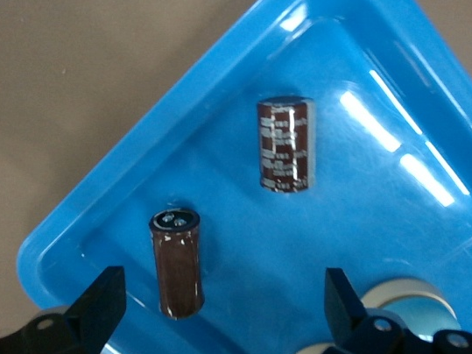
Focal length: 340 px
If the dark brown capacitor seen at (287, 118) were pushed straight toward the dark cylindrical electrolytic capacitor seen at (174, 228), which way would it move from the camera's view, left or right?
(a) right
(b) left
(b) left

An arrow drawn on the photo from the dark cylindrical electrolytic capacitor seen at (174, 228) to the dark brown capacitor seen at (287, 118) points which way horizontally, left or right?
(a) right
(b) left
(a) right

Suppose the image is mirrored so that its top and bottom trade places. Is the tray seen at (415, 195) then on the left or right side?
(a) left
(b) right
(b) right

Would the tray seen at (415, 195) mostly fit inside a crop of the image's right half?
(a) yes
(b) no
(a) yes

